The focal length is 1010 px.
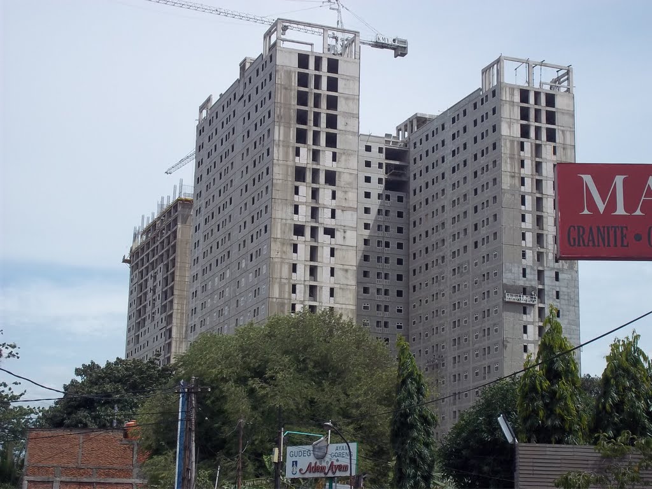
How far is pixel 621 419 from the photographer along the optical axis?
5528 centimetres

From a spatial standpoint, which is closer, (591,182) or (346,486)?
(591,182)

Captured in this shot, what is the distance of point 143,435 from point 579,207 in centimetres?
4898

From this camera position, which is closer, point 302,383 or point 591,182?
point 591,182

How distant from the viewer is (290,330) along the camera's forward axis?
72812 mm

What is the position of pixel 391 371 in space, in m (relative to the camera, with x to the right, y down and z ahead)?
(4.74, 9.23, 73.31)

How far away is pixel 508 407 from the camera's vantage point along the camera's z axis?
7069 centimetres

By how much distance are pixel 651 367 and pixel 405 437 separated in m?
14.7

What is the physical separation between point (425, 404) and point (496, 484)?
14.5 meters

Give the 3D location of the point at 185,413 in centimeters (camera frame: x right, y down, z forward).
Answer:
(-661, 796, 4750)

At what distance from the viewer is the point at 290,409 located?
2613 inches

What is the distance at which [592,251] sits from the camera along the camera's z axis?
26.9m

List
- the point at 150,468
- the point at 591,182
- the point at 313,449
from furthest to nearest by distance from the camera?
the point at 150,468 → the point at 313,449 → the point at 591,182

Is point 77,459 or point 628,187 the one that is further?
point 77,459

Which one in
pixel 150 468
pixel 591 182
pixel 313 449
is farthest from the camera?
pixel 150 468

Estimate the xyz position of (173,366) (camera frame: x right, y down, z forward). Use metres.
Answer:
(-11.64, 9.31, 77.00)

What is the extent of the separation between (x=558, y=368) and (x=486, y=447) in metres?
17.7

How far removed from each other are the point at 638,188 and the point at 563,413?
2792cm

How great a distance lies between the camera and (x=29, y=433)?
70938 millimetres

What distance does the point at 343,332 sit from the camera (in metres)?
76.9

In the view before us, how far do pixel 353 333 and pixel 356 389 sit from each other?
967cm

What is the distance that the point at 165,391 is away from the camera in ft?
227

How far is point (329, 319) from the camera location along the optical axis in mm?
78312
